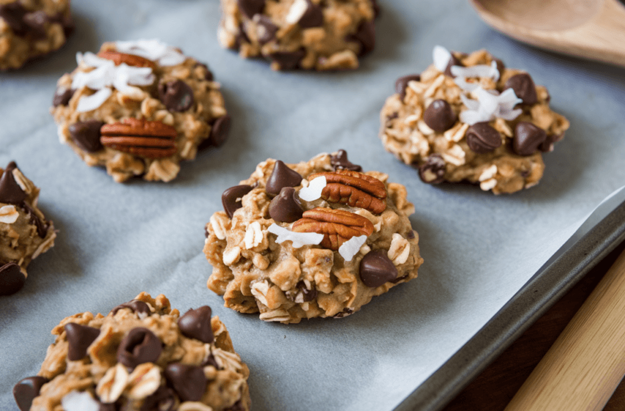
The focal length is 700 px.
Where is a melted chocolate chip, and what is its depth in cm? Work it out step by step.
Pixel: (138, 348)
Edge pixels: (117, 357), (159, 339)
Apparent size = sqrt((159 - 117)^2 + (357 - 339)^2) = 46 px
Physical size ≈ 1.3 cm
Distance from the camera = focal length * physical size / apparent size = 700 * 1.3 / 46 = 19.8 cm
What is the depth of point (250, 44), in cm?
31.0
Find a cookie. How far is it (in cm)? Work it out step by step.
Pixel: (310, 240)
Edge pixels: (207, 257), (410, 225)
Apparent size = sqrt((410 - 207)^2 + (257 - 225)^2) = 206 px
Physical size ≈ 6.9 cm
Distance from the camera = focal length * physical size / apparent size = 700 * 6.9 / 206 = 23.4 cm
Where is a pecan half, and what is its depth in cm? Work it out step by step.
Pixel: (333, 226)
Edge pixels: (293, 223), (373, 229)
Apparent size = sqrt((373 - 293)^2 + (229 - 223)^2) = 80 px
Physical size ≈ 2.7 cm
Distance from the camera = focal length * physical size / apparent size = 700 * 2.7 / 80 = 23.6 cm
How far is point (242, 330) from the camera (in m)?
0.240
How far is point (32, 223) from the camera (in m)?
0.251
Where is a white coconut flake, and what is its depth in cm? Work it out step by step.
Pixel: (295, 236)
Edge pixels: (267, 230), (322, 240)
Apparent size = sqrt((322 - 267)^2 + (240 - 230)^2) = 56 px
Physical size ≈ 1.9 cm
Distance from the camera = focal length * physical size / apparent size = 700 * 1.9 / 56 = 23.8 cm
